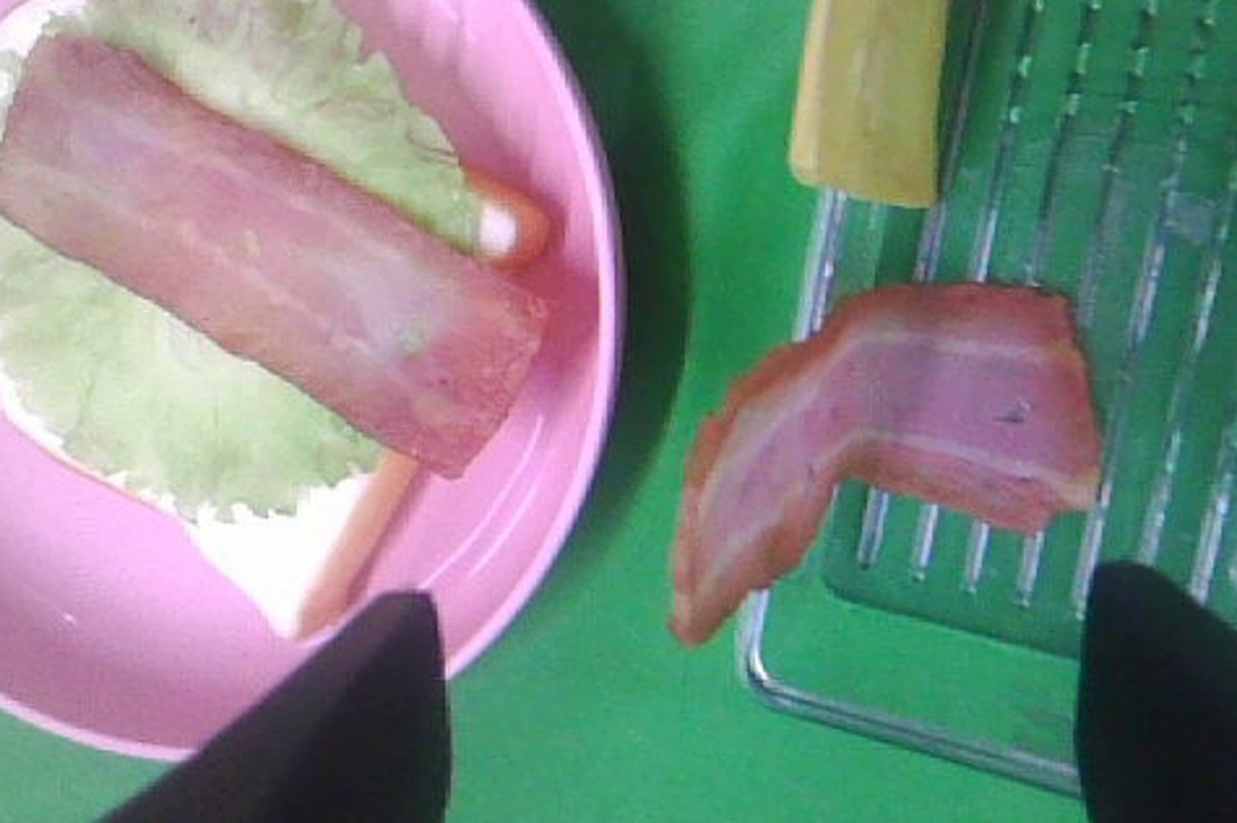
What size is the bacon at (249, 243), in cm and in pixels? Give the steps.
Physical span ≈ 12.9 cm
Edge pixels: (13, 103), (510, 398)
Span in the image = √((510 − 13)² + (398 − 103)²) = 578 px
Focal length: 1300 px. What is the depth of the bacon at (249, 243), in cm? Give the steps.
Distance from the camera = focal length × physical span / span in the image = 1300 × 12.9 / 578 = 29.0 cm
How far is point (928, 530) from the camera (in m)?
0.28
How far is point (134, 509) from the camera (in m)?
0.31
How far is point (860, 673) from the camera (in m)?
0.28
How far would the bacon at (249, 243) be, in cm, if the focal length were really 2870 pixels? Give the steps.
Distance from the camera = focal length × physical span / span in the image = 2870 × 12.9 / 578 = 64.1 cm
